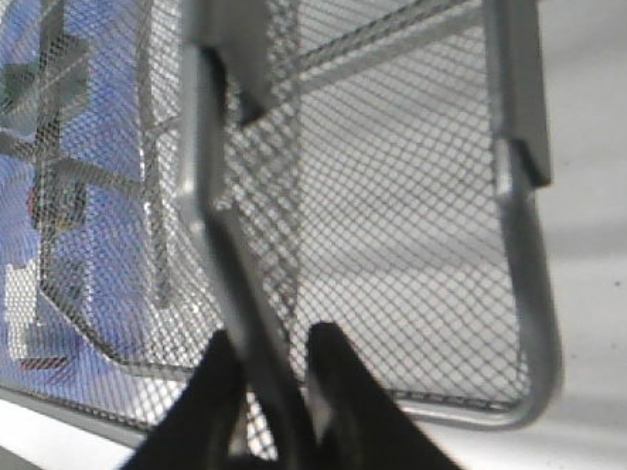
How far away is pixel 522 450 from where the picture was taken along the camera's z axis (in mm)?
200

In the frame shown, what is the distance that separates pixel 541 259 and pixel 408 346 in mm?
114

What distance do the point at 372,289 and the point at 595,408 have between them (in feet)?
0.272

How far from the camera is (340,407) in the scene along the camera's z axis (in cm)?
8.7

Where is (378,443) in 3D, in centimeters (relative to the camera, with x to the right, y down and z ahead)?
(0.7, 2.3, 8.0)

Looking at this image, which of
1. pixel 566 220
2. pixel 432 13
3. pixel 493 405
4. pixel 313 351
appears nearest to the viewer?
pixel 313 351

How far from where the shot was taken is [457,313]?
21.8 cm

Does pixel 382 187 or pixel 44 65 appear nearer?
pixel 382 187

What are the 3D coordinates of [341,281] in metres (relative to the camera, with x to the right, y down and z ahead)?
(0.010, 0.017, 0.257)

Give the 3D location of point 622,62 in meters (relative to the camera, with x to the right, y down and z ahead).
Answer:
(0.078, -0.044, 0.182)

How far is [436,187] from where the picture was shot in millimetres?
223

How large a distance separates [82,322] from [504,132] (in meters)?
0.199

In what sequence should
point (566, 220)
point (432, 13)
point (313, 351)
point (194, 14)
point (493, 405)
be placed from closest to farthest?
point (194, 14)
point (313, 351)
point (493, 405)
point (566, 220)
point (432, 13)

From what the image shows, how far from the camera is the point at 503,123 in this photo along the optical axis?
115 mm

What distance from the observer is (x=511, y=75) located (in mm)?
116

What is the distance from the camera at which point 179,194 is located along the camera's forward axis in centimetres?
7.8

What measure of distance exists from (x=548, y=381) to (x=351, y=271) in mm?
120

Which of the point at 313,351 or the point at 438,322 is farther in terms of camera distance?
the point at 438,322

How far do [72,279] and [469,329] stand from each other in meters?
0.155

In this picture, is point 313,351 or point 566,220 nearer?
point 313,351

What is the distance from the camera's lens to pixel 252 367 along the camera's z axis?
0.087m

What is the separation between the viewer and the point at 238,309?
0.272ft

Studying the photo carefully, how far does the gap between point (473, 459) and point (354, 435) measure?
0.144 meters
